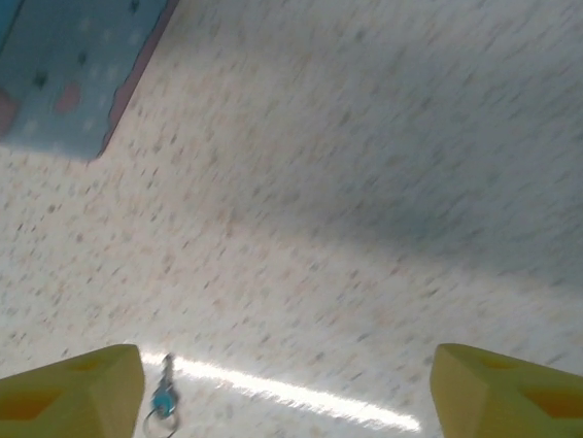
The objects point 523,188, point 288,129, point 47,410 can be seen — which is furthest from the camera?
point 288,129

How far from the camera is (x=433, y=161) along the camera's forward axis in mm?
172

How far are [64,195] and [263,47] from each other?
0.428 ft

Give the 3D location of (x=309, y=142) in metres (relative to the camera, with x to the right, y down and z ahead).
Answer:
(0.008, -0.035, 0.184)

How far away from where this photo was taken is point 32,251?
0.711ft

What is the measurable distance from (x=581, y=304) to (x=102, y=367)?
17.2 centimetres

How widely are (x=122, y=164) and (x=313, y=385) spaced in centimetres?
14.4

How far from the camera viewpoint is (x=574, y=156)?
0.161m

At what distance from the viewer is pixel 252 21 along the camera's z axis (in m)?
0.189

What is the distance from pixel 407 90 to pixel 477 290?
0.293 ft

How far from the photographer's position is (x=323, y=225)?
0.598 ft

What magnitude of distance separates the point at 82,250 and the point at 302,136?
5.12 inches

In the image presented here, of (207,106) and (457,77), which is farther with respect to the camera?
(207,106)

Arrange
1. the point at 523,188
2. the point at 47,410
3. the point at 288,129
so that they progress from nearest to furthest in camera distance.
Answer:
1. the point at 47,410
2. the point at 523,188
3. the point at 288,129

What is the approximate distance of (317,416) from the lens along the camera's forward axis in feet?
0.599

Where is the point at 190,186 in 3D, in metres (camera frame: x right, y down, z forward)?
(-0.050, -0.016, 0.196)

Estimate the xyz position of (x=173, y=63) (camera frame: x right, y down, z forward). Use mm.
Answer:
(-59, -78, 198)

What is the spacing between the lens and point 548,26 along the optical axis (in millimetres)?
163

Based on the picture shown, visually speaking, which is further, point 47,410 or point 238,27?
point 238,27

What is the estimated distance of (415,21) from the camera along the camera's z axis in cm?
17.4

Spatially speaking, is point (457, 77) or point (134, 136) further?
point (134, 136)

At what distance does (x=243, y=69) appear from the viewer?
0.191 m

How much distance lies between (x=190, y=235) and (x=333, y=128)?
8.5cm
